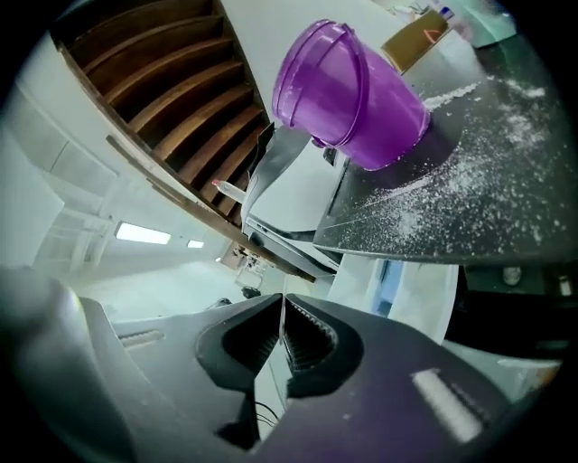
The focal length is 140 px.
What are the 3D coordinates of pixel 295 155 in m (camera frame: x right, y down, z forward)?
(0.029, -0.232, 0.413)

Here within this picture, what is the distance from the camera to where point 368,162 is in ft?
0.518

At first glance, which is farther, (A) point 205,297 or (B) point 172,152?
(A) point 205,297

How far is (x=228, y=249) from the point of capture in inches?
173.02

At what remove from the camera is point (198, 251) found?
13.285ft

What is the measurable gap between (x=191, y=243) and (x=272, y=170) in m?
3.825

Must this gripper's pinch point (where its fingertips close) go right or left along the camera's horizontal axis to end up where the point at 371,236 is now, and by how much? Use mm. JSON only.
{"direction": "right", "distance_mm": 87}

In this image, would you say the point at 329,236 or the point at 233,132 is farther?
the point at 233,132

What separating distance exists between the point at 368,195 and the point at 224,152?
4.574 ft

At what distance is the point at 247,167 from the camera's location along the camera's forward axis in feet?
5.170

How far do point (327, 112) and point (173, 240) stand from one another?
3.794 m

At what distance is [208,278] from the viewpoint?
326.0cm

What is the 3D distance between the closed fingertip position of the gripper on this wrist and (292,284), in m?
0.023

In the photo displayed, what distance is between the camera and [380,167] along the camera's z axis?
15.0cm

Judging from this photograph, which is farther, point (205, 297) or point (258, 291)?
point (258, 291)

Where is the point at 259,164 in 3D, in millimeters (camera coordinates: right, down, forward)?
(-94, -217, 445)

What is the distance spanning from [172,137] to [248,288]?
3.832 meters

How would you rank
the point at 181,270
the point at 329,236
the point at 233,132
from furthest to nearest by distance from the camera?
1. the point at 181,270
2. the point at 233,132
3. the point at 329,236

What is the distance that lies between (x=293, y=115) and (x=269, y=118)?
1672 millimetres

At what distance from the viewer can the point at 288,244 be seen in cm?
63.3

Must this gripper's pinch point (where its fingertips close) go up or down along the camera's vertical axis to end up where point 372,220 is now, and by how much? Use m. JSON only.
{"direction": "up", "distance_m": 0.060}

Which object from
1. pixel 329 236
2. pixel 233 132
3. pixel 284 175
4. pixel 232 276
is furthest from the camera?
pixel 232 276

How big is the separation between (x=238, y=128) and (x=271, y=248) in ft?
3.864

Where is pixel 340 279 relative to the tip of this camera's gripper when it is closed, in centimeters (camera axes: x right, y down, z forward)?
(8.7, 2.7, 8.4)

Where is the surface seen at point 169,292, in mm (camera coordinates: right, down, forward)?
(-2085, 1172, 1842)

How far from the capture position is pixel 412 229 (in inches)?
3.18

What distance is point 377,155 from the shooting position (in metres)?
0.138
